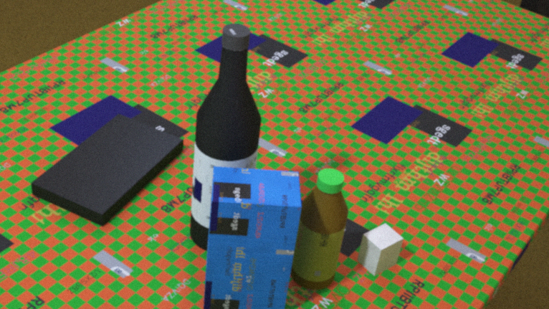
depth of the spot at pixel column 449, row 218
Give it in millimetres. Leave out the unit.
1106
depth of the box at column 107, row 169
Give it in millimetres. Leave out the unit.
1077
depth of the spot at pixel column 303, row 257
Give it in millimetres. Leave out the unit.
945
